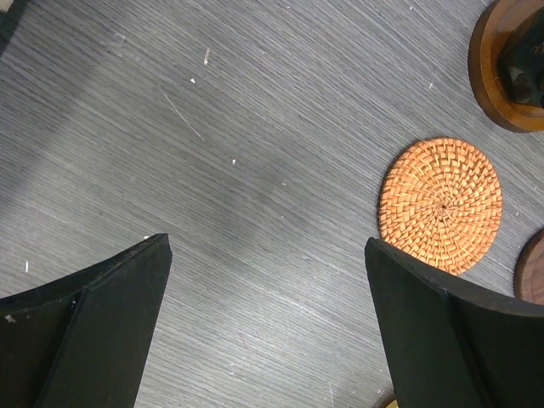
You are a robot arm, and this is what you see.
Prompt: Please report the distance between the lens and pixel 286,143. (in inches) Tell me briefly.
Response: Measured from the camera, pixel 286,143 is 8.8 in away.

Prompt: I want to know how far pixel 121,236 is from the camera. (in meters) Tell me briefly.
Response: Looking through the camera, pixel 121,236 is about 0.205 m away.

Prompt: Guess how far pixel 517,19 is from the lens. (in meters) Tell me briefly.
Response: Along the camera's viewing axis, pixel 517,19 is 0.242 m out.

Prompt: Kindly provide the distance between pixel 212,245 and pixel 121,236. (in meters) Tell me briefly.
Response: Pixel 121,236 lies at a distance from pixel 212,245 of about 0.055 m.

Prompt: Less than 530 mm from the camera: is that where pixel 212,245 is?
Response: Yes

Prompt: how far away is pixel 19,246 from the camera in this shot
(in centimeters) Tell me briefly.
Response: The depth of pixel 19,246 is 19.2 cm.

